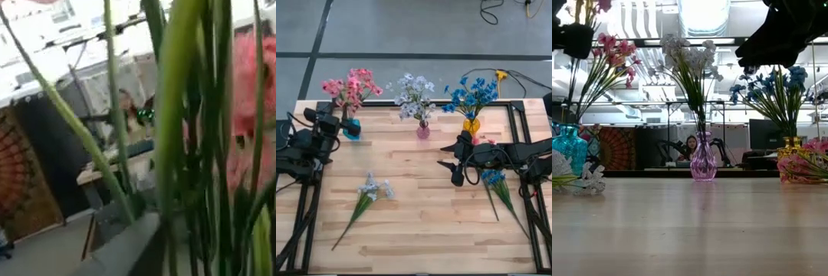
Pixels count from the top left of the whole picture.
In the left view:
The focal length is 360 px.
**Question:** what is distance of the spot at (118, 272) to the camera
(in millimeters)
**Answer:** That's 67 millimeters.

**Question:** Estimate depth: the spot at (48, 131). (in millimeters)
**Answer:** About 5099 millimeters.

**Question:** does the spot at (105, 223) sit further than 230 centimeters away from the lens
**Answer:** yes

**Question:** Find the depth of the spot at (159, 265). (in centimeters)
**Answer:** About 8.6 centimeters.

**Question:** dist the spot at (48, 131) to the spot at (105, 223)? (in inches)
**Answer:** My estimate is 97.9 inches.

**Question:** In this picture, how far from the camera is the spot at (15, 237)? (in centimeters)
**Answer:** Maybe 518.5 centimeters.

